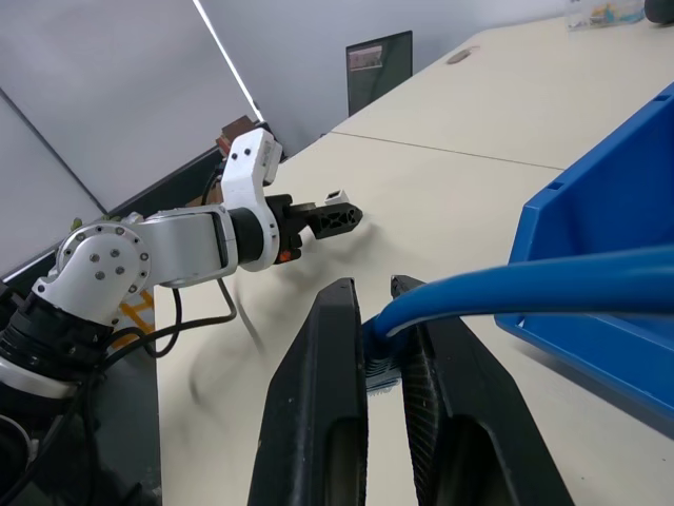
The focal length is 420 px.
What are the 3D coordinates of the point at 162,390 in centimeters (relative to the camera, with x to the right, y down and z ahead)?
(-15.2, 12.4, 36.9)

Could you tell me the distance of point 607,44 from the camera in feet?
1.635

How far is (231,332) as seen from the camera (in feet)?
1.291

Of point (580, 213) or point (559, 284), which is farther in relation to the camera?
point (580, 213)

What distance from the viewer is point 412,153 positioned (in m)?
0.519

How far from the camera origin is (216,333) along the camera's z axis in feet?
1.321

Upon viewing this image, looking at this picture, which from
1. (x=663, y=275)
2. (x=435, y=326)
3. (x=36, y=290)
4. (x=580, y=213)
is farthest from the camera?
(x=36, y=290)

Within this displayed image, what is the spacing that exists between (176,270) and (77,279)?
6.2cm

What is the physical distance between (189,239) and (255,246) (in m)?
0.056

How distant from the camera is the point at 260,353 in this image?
349mm

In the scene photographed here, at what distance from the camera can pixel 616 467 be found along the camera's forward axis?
0.168 meters

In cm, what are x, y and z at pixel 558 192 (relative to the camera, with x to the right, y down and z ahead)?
(10.2, -2.7, 18.5)

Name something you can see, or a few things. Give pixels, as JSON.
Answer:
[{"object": "blue cable", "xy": [548, 285]}]

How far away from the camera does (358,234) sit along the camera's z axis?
425 millimetres

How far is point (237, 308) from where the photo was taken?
0.422 meters

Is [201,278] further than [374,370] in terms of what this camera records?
Yes

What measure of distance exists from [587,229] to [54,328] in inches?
12.38

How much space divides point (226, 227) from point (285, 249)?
0.069 meters
